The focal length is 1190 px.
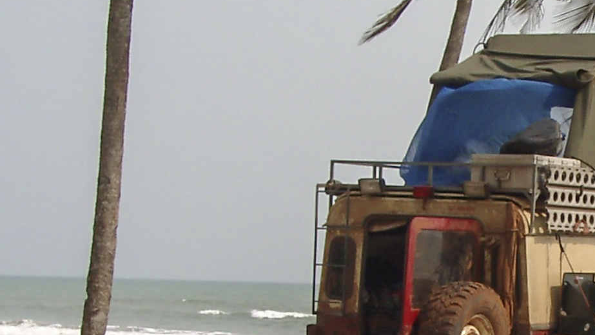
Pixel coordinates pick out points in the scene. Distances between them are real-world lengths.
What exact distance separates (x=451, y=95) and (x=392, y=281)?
2.03 meters

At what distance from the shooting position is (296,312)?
189 feet

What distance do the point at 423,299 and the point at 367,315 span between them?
72cm

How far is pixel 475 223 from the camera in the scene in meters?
8.13

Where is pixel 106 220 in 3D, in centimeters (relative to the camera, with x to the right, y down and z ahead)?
(-183, 52, 1173)

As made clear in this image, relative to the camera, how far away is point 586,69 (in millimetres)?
9646

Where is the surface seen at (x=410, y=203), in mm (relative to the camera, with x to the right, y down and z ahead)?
(797, 257, 8361)

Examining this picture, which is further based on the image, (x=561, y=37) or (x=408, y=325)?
(x=561, y=37)

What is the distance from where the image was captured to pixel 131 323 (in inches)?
1940

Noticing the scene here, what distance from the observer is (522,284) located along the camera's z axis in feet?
26.2

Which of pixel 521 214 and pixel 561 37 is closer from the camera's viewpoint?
pixel 521 214

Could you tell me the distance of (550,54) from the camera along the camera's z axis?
33.7ft

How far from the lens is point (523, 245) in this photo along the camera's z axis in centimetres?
804

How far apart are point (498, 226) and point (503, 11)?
27.4ft

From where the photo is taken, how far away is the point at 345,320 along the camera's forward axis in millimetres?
8283

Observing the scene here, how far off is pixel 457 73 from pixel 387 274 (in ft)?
7.44

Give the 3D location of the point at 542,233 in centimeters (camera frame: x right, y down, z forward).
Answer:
(172, 46, 821)

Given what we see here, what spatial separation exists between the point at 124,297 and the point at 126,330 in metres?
29.6

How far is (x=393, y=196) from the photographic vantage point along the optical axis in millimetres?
8448

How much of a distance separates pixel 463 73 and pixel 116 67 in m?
3.78
